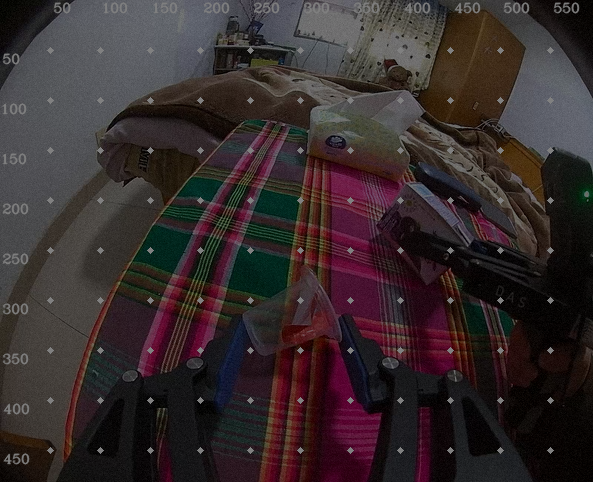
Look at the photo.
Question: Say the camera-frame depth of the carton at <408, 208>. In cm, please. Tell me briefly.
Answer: Approximately 16.4 cm.

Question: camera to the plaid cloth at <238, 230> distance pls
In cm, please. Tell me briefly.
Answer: Looks like 17.1 cm.

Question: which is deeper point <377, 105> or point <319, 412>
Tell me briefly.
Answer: Point <377, 105>, I'd say.

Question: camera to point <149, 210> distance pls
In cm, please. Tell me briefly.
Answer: Depth: 80.4 cm.

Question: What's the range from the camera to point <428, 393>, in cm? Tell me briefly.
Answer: The camera is 6.2 cm from point <428, 393>.

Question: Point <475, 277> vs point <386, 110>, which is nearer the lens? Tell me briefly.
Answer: Pretty sure it's point <475, 277>.

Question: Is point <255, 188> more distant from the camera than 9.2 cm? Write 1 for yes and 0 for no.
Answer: 1

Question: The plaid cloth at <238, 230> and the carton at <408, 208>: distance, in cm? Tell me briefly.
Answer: I'd say 13.7 cm.

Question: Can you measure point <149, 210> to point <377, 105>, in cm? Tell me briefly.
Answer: That's roughly 91.5 cm.

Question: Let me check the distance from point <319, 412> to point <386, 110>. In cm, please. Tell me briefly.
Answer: 32.7 cm or so.

